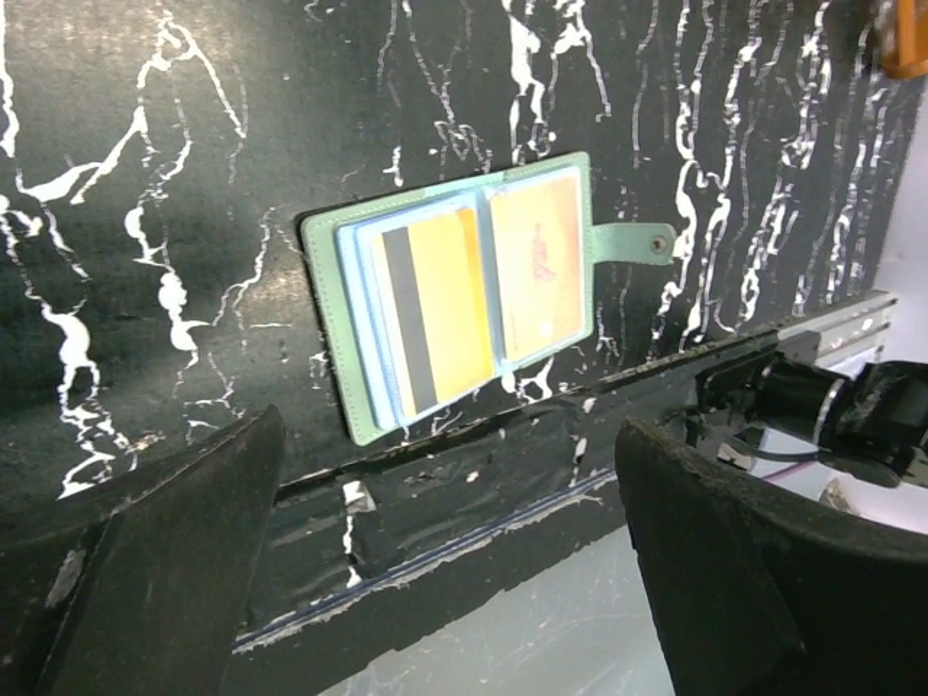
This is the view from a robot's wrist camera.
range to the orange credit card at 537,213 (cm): 28
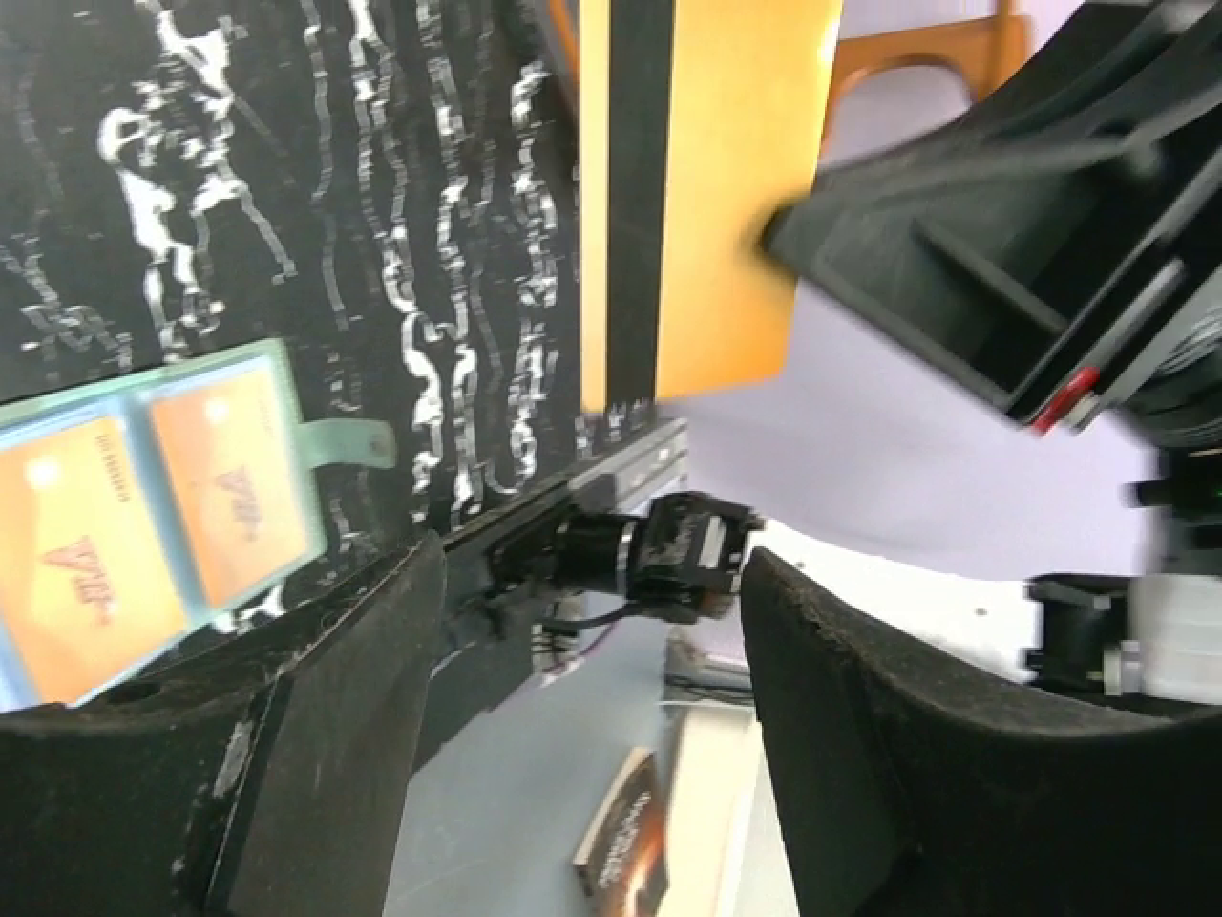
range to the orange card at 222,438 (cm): 29
